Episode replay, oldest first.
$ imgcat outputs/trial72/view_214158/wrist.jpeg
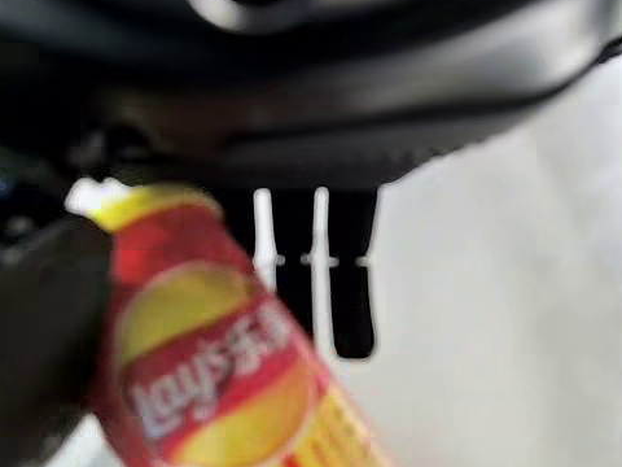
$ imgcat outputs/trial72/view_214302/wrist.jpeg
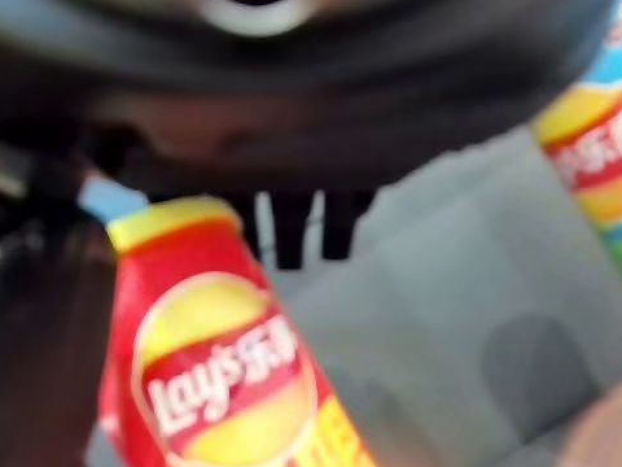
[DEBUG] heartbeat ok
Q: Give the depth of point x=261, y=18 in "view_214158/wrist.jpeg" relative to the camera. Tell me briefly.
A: The camera is separated from point x=261, y=18 in "view_214158/wrist.jpeg" by 4.7 cm.
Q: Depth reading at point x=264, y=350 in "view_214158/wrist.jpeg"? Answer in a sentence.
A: The distance from the camera to point x=264, y=350 in "view_214158/wrist.jpeg" comes out to 7.7 cm.
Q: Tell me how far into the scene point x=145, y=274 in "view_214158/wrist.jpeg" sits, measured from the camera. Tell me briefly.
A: From the lens, point x=145, y=274 in "view_214158/wrist.jpeg" is about 7.6 cm away.
